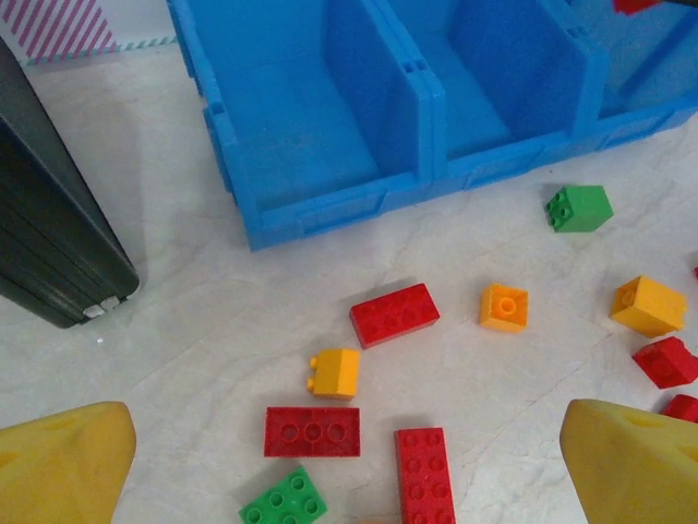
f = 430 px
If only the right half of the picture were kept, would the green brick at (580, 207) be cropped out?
no
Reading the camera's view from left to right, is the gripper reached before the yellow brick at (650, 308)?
yes
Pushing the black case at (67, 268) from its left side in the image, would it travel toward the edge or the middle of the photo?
the middle
